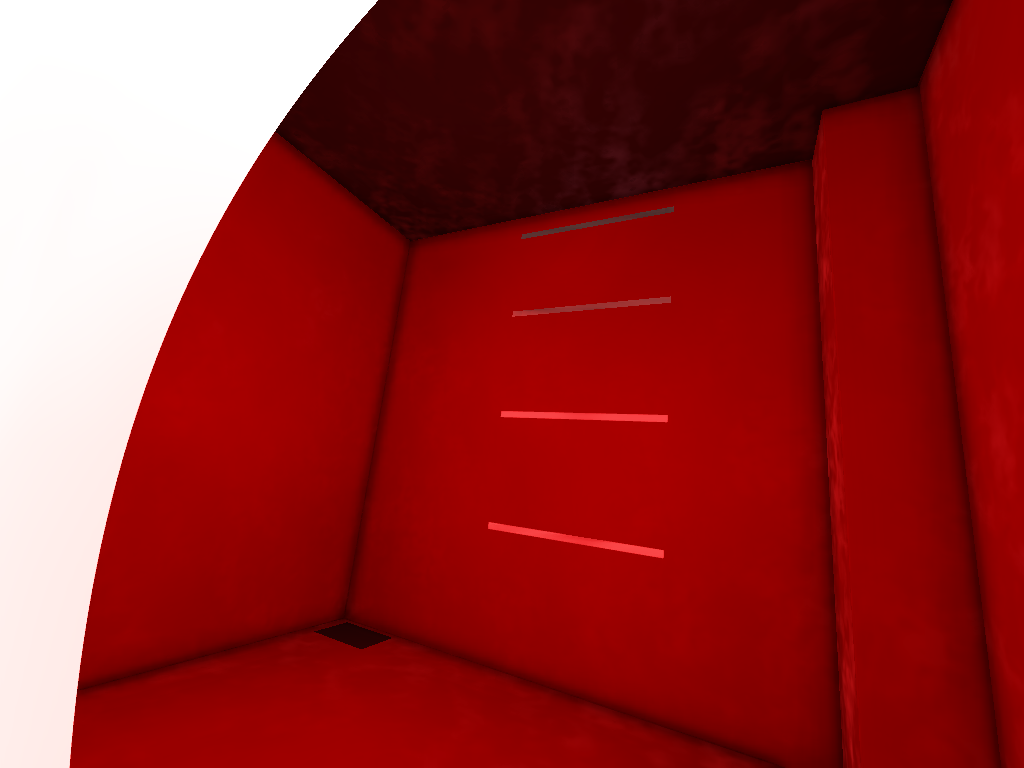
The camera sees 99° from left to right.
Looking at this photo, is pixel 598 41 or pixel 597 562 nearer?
pixel 598 41

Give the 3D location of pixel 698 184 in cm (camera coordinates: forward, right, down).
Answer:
(75.4, 32.1, -34.3)

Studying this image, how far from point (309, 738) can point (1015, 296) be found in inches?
31.16

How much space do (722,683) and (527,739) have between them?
10.30 inches

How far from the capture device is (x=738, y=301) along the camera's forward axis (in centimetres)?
67.7

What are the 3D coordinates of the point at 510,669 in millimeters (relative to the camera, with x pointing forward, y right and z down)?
(696, -2, 453)

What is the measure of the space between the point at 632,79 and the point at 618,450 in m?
0.525

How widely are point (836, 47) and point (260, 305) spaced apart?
863 millimetres

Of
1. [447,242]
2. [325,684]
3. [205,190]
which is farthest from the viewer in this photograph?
[447,242]

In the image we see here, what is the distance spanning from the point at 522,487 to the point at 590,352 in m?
0.264

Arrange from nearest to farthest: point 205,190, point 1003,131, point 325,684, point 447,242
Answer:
point 205,190 < point 1003,131 < point 325,684 < point 447,242

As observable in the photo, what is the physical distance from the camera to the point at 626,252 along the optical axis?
78.4cm

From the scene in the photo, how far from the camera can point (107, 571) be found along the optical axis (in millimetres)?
545

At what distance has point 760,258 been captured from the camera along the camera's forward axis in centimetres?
67.8

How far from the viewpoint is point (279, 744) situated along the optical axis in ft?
1.518

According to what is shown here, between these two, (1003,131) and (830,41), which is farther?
(830,41)

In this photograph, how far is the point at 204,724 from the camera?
48.2cm

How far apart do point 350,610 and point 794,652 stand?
0.750m

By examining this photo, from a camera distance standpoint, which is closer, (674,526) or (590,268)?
(674,526)

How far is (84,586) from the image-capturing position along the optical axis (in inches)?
0.55

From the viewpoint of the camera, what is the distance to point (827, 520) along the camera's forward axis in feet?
1.843

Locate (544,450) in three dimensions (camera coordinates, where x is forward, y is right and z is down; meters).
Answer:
(0.762, 0.056, 0.116)

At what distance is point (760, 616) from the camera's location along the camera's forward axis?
56.9 cm
